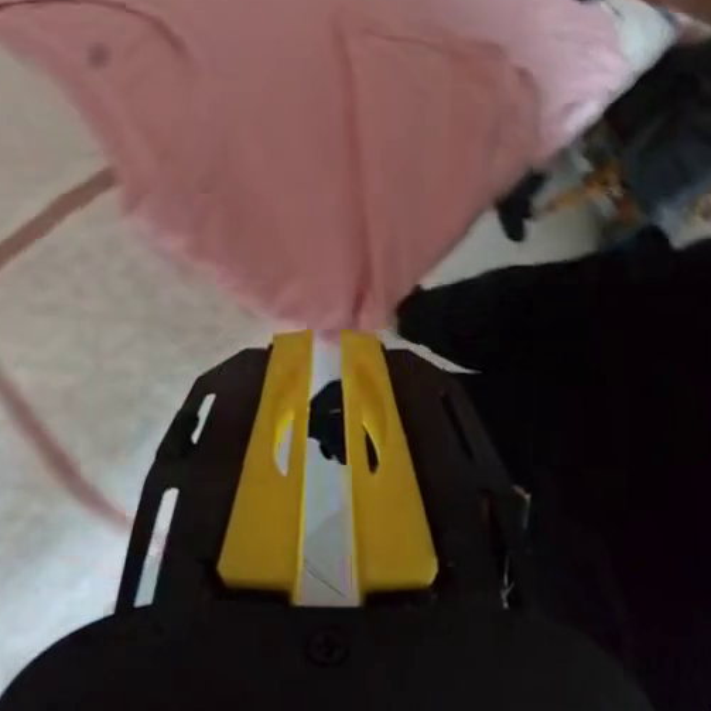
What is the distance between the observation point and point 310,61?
23.6 cm

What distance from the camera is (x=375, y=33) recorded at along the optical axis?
0.839ft

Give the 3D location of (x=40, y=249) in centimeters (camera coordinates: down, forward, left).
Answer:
(-5.8, 17.0, 17.2)

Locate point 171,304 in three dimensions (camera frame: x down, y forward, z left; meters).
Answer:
(-0.028, 0.201, 0.100)

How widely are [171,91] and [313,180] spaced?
0.110 metres

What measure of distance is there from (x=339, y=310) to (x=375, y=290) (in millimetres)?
26

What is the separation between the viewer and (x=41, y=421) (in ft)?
0.551

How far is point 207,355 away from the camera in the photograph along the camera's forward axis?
210 millimetres

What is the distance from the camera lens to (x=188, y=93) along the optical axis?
0.667 feet

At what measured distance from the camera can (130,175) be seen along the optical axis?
0.191 m

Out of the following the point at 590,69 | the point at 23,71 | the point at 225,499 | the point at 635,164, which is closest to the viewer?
the point at 225,499

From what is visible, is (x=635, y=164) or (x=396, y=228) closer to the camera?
(x=396, y=228)

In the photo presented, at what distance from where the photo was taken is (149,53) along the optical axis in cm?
19.4

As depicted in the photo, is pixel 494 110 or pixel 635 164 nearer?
pixel 494 110

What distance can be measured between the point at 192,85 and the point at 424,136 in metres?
0.165

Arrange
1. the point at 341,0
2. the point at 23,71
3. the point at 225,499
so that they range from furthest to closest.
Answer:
the point at 341,0
the point at 23,71
the point at 225,499

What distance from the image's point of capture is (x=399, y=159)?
0.254 meters

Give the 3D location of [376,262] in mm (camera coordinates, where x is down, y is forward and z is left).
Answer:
(-58, 245, -14)

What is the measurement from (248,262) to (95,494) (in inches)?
6.16

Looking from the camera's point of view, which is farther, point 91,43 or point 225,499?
point 91,43

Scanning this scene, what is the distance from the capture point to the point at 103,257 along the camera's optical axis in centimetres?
18.6

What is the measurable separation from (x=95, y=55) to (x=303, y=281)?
21.4 cm

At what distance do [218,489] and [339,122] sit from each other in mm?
249
